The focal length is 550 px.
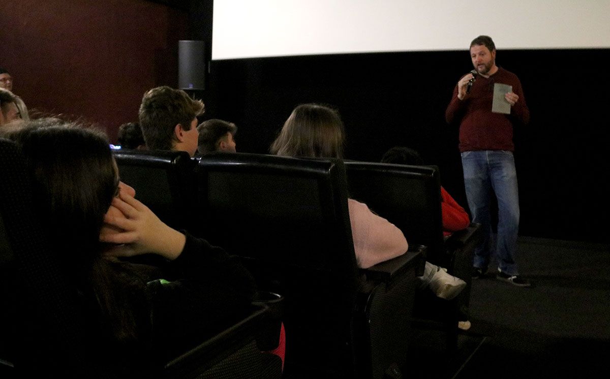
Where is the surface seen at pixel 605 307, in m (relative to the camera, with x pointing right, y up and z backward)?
(1.68, -0.66, -3.10)

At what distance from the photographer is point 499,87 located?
11.3 feet

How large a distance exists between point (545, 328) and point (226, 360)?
2.21m

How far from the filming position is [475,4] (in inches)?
169

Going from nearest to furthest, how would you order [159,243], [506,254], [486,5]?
[159,243] < [506,254] < [486,5]

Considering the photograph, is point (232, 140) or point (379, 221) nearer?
point (379, 221)

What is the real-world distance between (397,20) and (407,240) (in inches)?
123

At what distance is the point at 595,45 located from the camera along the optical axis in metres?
3.94

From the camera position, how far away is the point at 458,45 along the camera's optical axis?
438 cm

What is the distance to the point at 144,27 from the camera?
221 inches

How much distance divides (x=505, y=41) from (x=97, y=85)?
3.63m

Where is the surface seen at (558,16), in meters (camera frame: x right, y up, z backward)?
(1.85, 1.26, -4.04)

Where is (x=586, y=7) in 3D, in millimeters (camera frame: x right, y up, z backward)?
(2005, 1296, -3943)

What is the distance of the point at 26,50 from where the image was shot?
15.1ft

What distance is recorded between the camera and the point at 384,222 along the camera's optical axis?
5.28 ft

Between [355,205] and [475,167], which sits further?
[475,167]

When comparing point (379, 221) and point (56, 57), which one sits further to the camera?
point (56, 57)

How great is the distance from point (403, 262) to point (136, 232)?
87cm

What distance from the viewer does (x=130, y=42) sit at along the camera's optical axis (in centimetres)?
550

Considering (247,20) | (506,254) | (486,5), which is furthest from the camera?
(247,20)

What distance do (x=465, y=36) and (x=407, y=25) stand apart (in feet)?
1.60

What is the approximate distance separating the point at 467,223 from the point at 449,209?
118 millimetres

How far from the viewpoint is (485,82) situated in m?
3.62
